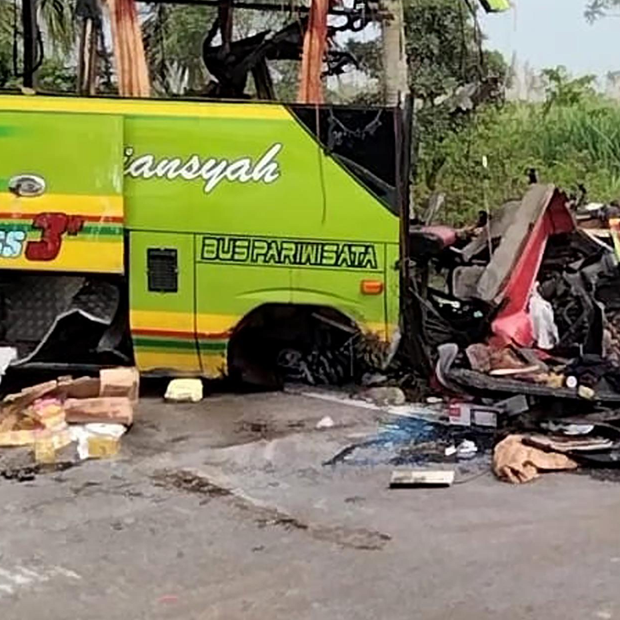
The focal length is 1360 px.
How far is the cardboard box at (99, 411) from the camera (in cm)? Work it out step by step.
Edges: (64, 408), (134, 412)
True span ≈ 37.1 cm
Span in pixels = √((134 − 64)² + (412 − 408)²) = 70 px
Depth = focal length × true span / span in pixels = 1360 × 37.1 / 70 = 720.8 cm
